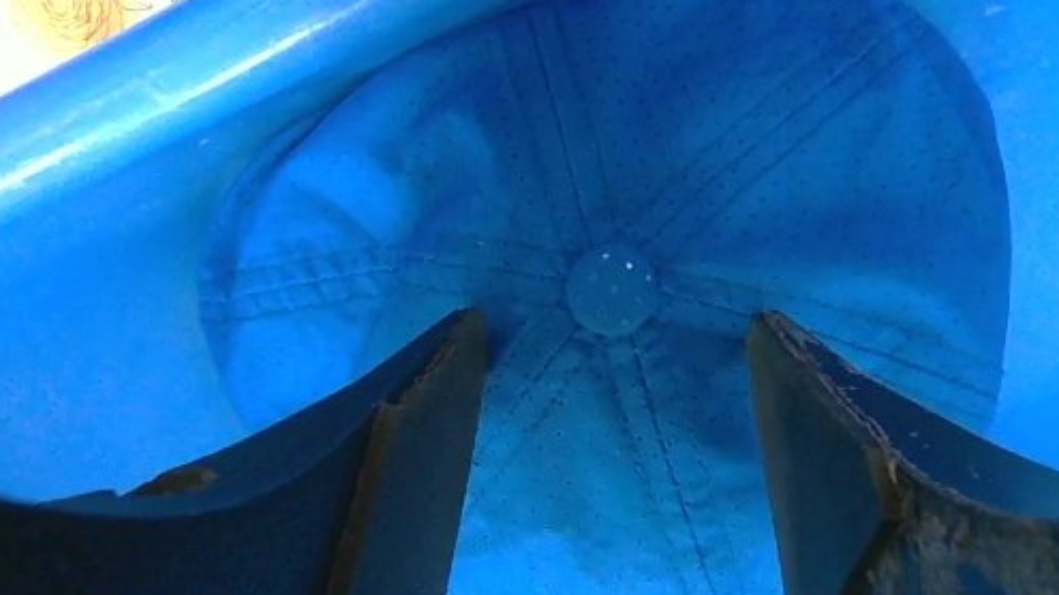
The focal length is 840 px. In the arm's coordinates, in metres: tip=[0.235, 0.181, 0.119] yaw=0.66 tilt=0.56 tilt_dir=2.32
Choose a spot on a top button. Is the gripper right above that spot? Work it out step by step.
Top button: pixel (612, 290)
Where the gripper would land: (621, 285)
Error right in the picture ≈ -0.002 m
Error up in the picture ≈ -0.001 m
Picture right, in the arm's axes = (cos(yaw), sin(yaw)) = (cos(0.66), sin(0.66)) = (0.790, 0.613)
Picture up, in the arm's axes = (-sin(yaw), cos(yaw)) = (-0.613, 0.790)
Move = error right * picture right + error up * picture up = -0.002 * (0.790, 0.613) + (-0.001) * (-0.613, 0.790) = (-0.001, -0.002) m
Target = tip + move = (0.235, 0.181) + (-0.001, -0.002) = (0.234, 0.179) m
Length of the move = sqrt((-0.001)^2 + (-0.002)^2) = 0.002 m
Lined up (within 0.02 m)? 0.002 < 0.02, so yes
